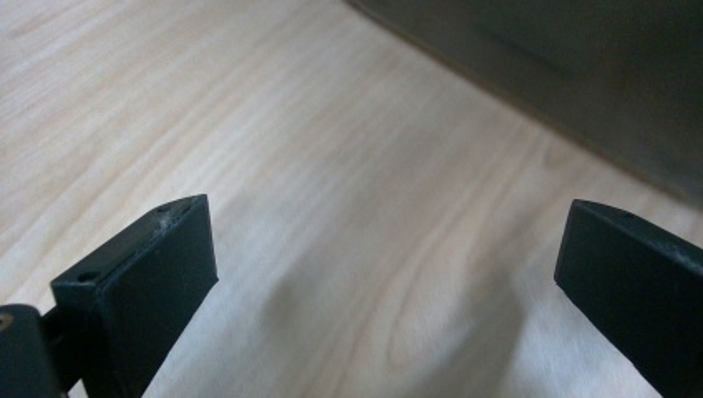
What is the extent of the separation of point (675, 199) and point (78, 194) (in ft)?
0.701

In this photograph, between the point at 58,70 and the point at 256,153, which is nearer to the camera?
the point at 256,153

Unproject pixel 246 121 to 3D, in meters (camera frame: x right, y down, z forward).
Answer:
(-0.042, -0.031, 0.144)

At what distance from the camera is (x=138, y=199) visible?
0.434 ft

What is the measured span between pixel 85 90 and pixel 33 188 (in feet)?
0.155

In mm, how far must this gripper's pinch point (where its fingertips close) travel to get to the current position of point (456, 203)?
30

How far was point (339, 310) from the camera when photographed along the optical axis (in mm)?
113

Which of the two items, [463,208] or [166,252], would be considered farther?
[463,208]

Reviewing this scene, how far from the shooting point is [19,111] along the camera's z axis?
0.499ft

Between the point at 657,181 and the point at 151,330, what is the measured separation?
158 millimetres

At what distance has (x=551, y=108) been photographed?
0.454 feet

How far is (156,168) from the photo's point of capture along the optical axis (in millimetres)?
137

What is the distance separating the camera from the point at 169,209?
79 millimetres

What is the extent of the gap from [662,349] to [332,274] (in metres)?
0.082

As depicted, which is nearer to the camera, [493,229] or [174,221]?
[174,221]

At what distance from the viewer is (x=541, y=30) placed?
15.5cm

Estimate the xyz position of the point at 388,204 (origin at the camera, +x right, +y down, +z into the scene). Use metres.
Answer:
(0.013, 0.002, 0.126)

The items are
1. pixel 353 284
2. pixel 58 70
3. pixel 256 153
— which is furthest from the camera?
pixel 58 70

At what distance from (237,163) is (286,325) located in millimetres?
62

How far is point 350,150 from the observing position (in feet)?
0.446

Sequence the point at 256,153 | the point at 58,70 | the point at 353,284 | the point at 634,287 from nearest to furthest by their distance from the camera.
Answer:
the point at 634,287, the point at 353,284, the point at 256,153, the point at 58,70

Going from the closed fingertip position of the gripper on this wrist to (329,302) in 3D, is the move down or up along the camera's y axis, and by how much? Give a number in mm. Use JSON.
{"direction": "down", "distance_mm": 25}

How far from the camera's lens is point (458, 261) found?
0.385 ft

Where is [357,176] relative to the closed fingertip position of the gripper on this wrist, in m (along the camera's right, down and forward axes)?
(-0.008, -0.016, 0.018)

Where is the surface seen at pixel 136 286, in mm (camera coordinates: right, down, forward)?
(-37, 15, 62)

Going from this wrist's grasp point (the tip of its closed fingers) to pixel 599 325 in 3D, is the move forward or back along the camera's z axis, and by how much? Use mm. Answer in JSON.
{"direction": "back", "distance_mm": 37}
